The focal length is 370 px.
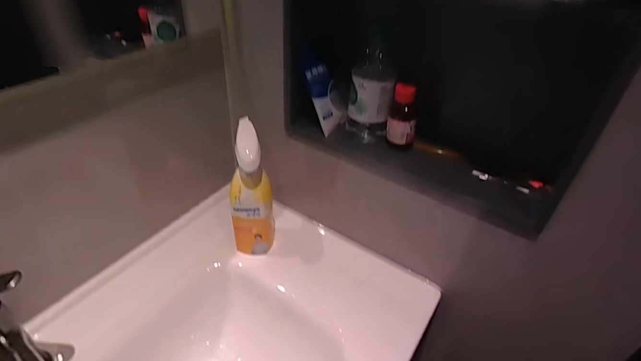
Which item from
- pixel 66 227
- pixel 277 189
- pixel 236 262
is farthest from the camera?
pixel 66 227

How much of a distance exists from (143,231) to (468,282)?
2.430 feet

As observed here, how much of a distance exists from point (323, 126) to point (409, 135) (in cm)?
14.4

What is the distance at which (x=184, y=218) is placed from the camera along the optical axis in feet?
2.402

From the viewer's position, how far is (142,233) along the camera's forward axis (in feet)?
3.014

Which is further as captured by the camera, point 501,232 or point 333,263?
point 333,263

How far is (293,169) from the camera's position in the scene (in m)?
0.723

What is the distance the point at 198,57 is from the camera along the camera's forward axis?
2.283ft

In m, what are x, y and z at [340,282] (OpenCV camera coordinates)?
(0.034, 0.172, 0.628)

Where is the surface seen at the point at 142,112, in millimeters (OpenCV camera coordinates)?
(-355, -137, 744)

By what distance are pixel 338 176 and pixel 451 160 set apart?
0.660 feet

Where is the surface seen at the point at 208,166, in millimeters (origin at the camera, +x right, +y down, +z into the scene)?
(-255, -32, 852)

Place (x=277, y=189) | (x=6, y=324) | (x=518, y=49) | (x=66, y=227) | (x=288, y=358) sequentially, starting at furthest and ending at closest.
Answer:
(x=66, y=227) > (x=277, y=189) > (x=288, y=358) > (x=518, y=49) > (x=6, y=324)

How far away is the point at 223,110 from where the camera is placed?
0.756m

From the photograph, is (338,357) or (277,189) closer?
(338,357)

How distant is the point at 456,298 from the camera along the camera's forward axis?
682 millimetres

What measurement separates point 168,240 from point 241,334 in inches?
8.66

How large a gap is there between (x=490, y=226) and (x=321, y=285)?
28.5cm

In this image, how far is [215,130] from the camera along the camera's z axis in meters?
0.799

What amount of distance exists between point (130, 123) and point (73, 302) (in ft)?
1.154

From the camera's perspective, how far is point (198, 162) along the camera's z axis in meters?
0.843

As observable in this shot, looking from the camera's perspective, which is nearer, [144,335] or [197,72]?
[144,335]

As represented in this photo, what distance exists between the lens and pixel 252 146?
56.5 centimetres
